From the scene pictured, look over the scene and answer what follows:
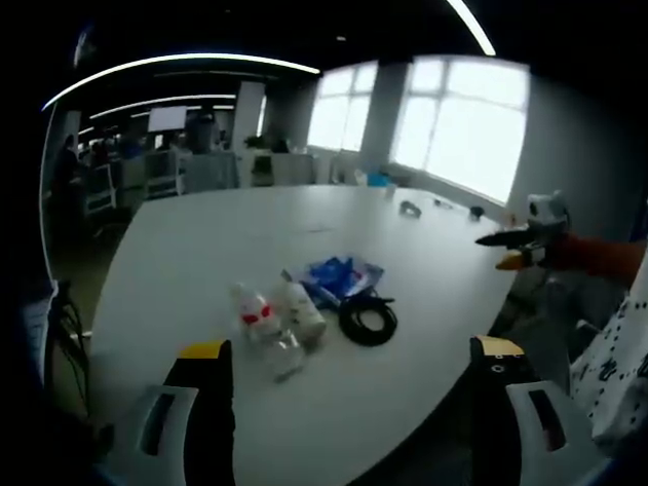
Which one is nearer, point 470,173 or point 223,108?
point 470,173

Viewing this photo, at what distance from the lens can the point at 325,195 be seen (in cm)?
114.1

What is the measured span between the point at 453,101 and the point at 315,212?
2.47 metres

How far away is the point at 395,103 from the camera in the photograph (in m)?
2.53

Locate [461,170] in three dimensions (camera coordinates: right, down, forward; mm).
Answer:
(1567, -866, 2056)

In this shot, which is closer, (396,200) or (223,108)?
(396,200)

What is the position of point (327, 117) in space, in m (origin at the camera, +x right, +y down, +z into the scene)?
(0.010, -2.453, 3.775)

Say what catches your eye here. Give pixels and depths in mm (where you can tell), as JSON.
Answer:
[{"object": "blue packet", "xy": [340, 276], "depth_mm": 440}, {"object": "white bottle", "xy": [302, 310], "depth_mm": 307}, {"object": "white round table", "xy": [200, 244], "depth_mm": 542}, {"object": "coiled black cable", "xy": [368, 318]}]

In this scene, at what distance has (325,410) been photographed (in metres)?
0.22

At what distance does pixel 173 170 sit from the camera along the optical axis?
77.30 inches

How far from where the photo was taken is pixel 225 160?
1.53 metres

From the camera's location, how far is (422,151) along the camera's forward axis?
2432mm

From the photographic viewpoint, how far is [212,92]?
410.1 cm

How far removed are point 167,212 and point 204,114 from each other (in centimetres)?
212.8

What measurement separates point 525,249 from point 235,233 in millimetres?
714

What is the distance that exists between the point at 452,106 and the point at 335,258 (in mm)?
2670

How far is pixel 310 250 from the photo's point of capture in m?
0.59

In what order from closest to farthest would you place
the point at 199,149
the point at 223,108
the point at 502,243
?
1. the point at 502,243
2. the point at 199,149
3. the point at 223,108
